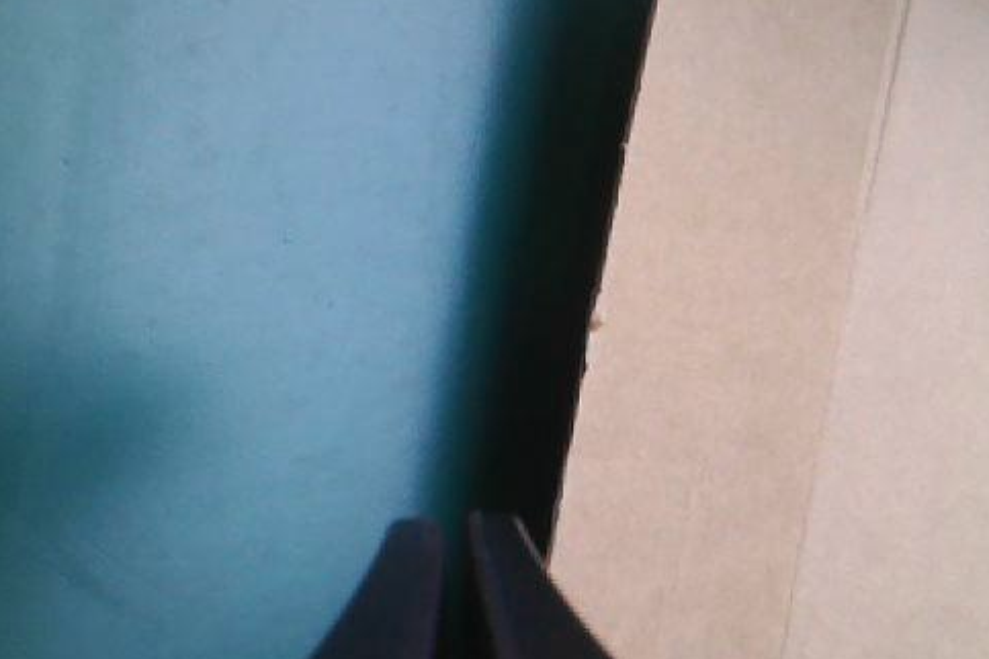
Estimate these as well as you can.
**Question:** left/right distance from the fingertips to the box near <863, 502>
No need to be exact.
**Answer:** 11 cm to the right

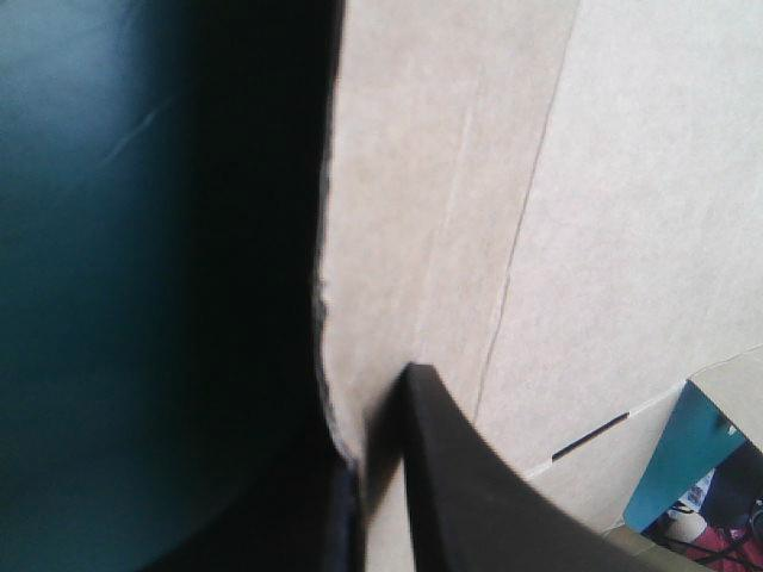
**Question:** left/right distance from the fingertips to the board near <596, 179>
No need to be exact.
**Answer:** 6 cm to the right

